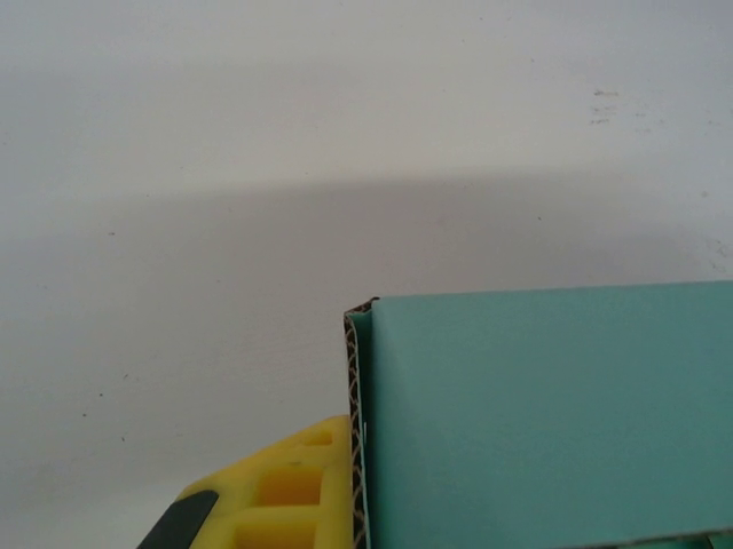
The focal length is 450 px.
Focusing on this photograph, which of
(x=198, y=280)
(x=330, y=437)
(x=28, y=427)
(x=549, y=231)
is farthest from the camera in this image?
(x=549, y=231)

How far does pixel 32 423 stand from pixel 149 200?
10.5cm

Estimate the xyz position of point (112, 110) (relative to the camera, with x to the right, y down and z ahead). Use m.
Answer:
(-0.129, -0.085, 0.230)

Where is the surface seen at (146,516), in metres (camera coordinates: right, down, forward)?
(-0.077, 0.086, 0.159)

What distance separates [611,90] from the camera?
1.068 ft

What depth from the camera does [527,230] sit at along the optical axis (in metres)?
0.253

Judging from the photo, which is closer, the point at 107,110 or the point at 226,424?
the point at 226,424

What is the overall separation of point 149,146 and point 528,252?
0.679 ft

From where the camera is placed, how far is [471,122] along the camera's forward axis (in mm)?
281

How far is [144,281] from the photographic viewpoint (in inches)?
7.70

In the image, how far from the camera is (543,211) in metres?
0.262

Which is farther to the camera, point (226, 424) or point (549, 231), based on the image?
point (549, 231)

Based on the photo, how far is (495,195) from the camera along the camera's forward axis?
25.9 cm

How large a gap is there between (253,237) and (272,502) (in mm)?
161

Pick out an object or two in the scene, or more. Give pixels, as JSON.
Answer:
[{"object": "folded wall", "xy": [550, 413]}]

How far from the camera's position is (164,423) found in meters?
0.173

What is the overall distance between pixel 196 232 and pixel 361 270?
0.080 m

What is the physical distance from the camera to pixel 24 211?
0.198 m
